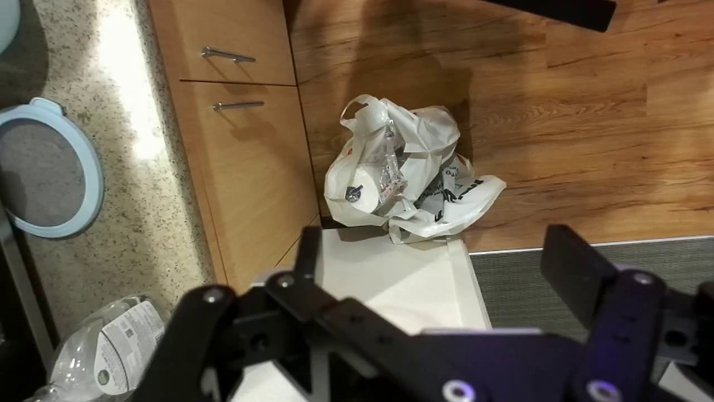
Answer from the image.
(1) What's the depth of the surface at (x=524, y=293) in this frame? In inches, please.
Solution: 57.2 in.
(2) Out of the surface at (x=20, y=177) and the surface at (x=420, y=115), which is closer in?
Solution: The surface at (x=20, y=177).
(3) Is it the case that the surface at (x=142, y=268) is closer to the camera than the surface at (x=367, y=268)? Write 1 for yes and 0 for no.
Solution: 1
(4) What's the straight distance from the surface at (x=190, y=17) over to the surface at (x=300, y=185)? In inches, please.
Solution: 25.4 in.
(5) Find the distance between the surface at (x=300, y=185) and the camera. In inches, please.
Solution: 49.3 in.
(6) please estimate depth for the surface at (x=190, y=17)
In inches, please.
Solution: 26.2 in.
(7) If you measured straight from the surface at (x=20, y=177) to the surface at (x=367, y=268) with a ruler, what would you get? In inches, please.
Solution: 27.0 in.
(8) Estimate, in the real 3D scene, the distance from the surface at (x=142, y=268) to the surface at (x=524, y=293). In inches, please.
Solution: 49.5 in.
